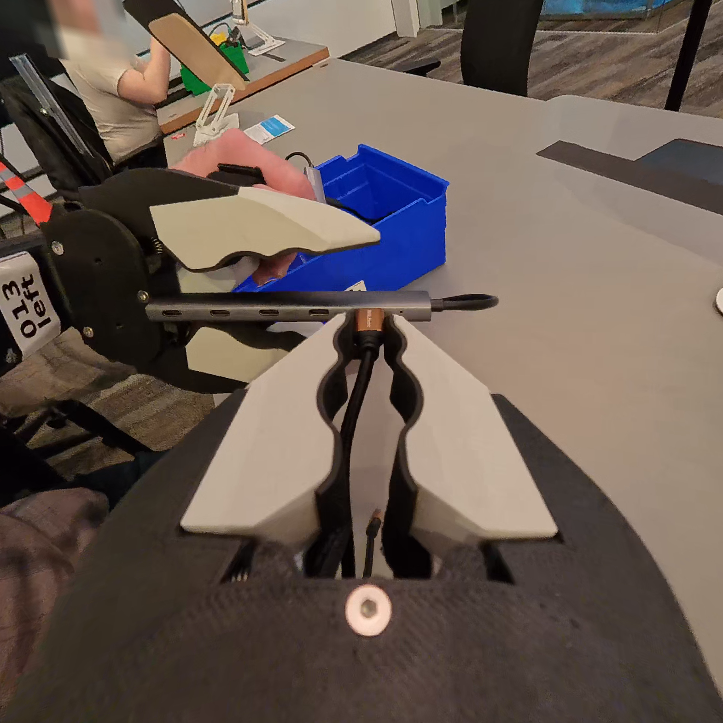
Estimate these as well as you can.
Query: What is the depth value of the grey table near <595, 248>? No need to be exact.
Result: 0.41 m
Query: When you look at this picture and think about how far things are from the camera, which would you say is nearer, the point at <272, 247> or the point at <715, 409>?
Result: The point at <272, 247>
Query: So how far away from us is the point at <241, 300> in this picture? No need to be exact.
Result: 0.16 m
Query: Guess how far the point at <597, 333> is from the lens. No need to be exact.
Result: 0.34 m
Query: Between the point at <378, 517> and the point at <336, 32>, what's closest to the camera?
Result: The point at <378, 517>
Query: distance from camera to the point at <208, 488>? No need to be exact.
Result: 0.07 m
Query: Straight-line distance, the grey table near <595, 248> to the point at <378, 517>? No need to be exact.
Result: 0.37 m
